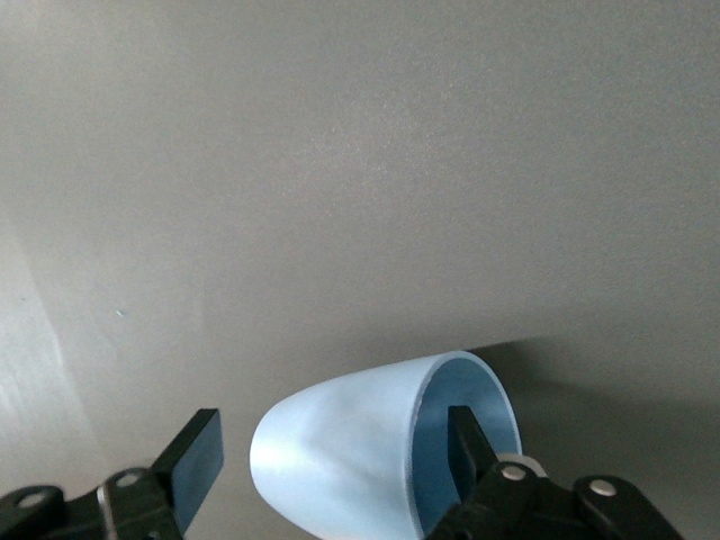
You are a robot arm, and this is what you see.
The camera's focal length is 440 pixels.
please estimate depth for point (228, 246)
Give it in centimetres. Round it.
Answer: Roughly 26 centimetres.
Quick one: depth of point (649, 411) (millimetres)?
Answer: Roughly 157 millimetres.
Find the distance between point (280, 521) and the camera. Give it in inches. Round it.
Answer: Roughly 12 inches.
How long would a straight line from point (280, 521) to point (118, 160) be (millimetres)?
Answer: Roughly 274 millimetres.
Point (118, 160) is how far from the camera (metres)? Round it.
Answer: Roughly 0.31 metres.
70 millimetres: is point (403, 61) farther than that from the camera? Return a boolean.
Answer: True
